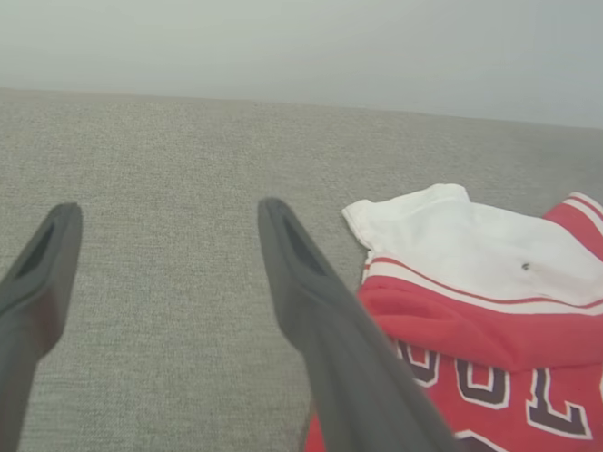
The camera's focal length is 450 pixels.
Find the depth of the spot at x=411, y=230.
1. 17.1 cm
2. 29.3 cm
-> 2. 29.3 cm
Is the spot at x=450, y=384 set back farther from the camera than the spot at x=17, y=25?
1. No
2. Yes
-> 1. No
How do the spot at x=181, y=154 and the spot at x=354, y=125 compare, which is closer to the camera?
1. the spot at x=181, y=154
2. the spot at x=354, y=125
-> 1. the spot at x=181, y=154
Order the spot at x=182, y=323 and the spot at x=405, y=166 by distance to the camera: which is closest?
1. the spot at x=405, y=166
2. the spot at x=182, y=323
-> 2. the spot at x=182, y=323
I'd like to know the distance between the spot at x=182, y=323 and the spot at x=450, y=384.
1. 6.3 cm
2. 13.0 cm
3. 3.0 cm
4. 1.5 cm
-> 2. 13.0 cm
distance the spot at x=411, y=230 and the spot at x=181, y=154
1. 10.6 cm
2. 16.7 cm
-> 2. 16.7 cm
